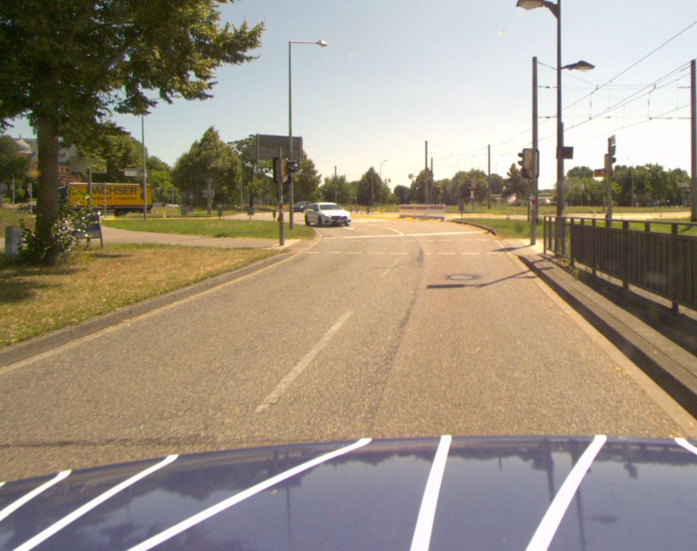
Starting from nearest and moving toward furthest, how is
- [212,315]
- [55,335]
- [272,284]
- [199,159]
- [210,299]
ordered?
[55,335]
[212,315]
[210,299]
[272,284]
[199,159]

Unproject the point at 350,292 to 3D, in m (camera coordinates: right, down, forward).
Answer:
(0.13, 0.29, 8.64)

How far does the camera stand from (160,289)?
357 inches

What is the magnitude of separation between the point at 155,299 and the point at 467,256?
7.66 metres

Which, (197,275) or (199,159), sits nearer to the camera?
(197,275)

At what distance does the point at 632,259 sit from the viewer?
17.6 ft

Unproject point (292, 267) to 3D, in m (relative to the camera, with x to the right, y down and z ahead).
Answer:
(-1.28, -0.26, 12.40)

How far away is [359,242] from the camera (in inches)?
718

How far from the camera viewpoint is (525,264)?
9.97 metres

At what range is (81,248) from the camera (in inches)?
639

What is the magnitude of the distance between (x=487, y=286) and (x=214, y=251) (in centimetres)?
1065

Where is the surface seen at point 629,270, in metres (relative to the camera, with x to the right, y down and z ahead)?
(3.75, -0.02, 5.52)

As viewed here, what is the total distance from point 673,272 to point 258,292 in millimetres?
7145

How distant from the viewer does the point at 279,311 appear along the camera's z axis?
753cm

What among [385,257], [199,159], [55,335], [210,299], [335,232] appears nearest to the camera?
[55,335]

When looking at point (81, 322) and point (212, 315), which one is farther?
point (212, 315)

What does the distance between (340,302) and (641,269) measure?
4652mm

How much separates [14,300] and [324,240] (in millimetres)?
12399

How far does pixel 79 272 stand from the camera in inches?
472

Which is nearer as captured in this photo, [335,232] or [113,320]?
[113,320]

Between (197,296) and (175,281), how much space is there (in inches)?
48.0

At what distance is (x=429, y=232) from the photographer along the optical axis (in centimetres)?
2097

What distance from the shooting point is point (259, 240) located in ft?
65.0
